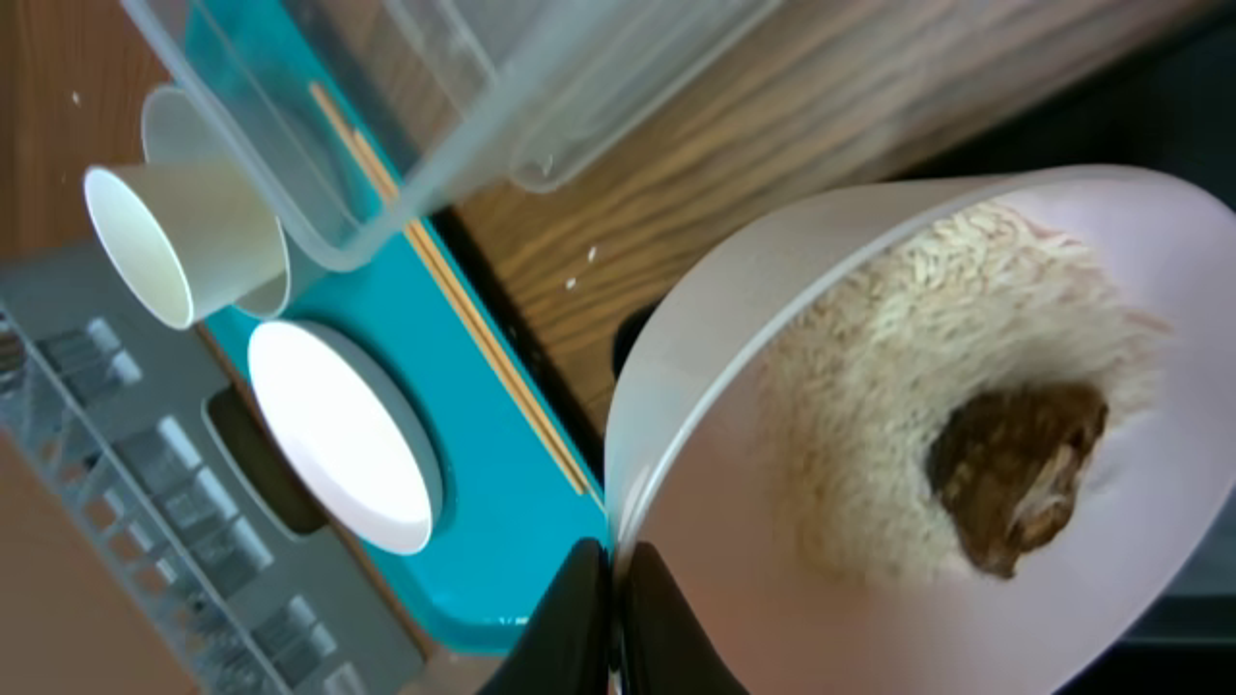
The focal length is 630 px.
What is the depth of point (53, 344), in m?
0.485
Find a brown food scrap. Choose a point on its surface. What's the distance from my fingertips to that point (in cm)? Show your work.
Where the fingertips would meet: pixel (611, 574), depth ≈ 9.5 cm
Brown food scrap: pixel (1045, 446), depth ≈ 12.6 cm
Ahead = object depth - fingertip depth = 12.6 - 9.5 = 3.1 cm
Right of the fingertips ≈ 8.8 cm
Down from the fingertips ≈ -1.4 cm
Distance = sqrt(ahead^2 + right^2 + down^2) = sqrt(3.1^2 + 8.8^2 + (-1.4)^2) = 9.4 cm
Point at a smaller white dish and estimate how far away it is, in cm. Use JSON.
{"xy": [337, 408], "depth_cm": 44.4}
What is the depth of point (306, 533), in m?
0.566
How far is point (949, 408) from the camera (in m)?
0.137
